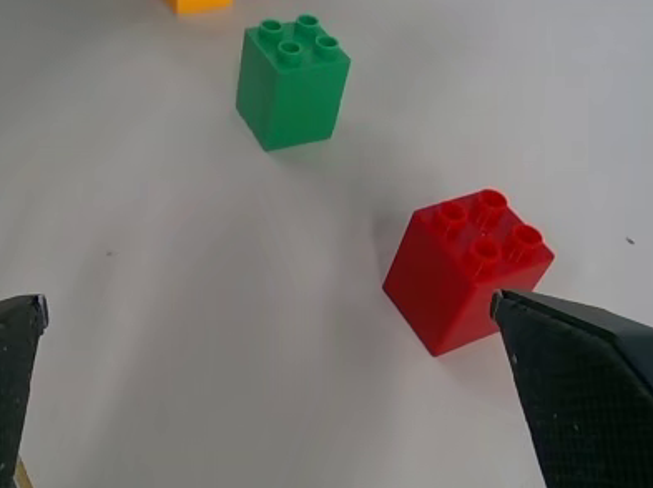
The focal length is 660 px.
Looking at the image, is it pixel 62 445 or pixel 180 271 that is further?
pixel 180 271

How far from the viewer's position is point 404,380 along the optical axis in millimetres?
200

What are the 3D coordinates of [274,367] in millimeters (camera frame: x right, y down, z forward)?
(-15, 37, 194)

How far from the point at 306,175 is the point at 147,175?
2.39 inches

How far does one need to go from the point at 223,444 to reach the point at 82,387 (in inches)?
1.69

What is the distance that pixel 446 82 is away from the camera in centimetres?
31.4

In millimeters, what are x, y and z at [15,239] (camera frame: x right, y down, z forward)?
(-103, -2, 207)

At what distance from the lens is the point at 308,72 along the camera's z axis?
0.242 meters

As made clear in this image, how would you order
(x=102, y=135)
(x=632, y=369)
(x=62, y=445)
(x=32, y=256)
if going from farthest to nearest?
1. (x=102, y=135)
2. (x=32, y=256)
3. (x=62, y=445)
4. (x=632, y=369)

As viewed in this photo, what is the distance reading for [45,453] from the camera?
16.3cm

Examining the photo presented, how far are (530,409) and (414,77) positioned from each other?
0.778 feet

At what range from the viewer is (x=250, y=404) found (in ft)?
0.606

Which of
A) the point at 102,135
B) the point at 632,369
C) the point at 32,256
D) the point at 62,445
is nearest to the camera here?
the point at 632,369

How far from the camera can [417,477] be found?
0.179m

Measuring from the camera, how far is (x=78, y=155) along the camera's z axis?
0.239m

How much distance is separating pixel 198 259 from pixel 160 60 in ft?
0.380

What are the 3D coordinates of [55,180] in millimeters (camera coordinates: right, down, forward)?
(-98, -23, 228)

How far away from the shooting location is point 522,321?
0.324 feet

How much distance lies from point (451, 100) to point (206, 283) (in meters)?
0.153

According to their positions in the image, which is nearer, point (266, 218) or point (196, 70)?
point (266, 218)

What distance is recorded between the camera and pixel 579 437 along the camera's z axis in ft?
0.276

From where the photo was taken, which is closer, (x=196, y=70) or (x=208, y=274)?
(x=208, y=274)

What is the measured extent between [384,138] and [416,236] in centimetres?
8.6
